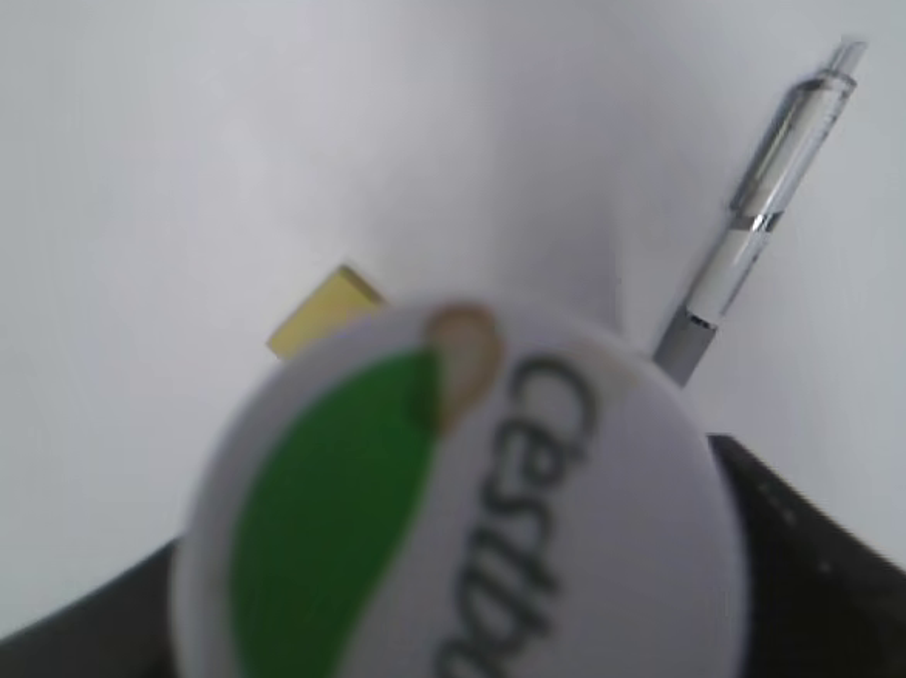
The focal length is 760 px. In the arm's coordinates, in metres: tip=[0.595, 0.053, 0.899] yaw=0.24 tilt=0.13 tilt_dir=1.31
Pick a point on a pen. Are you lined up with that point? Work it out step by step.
Pen: pixel (812, 105)
Where the gripper would land: (480, 297)
Error right in the image ≈ 0.094 m
Error up in the image ≈ 0.057 m
Image right, in the arm's axes = (cos(yaw), sin(yaw)) = (cos(0.24), sin(0.24)) = (0.971, 0.238)
Image up, in the arm's axes = (-sin(yaw), cos(yaw)) = (-0.238, 0.971)
Move = error right × image right + error up × image up = 0.094 × (0.971, 0.238) + 0.057 × (-0.238, 0.971) = (0.078, 0.078) m
Goal = tip + move = (0.595, 0.053) + (0.078, 0.078) = (0.673, 0.131) m
Length of the move = √(0.078² + 0.078²) = 0.110 m
Lined up (within 0.02 m)? 0.110 ≥ 0.02, so no
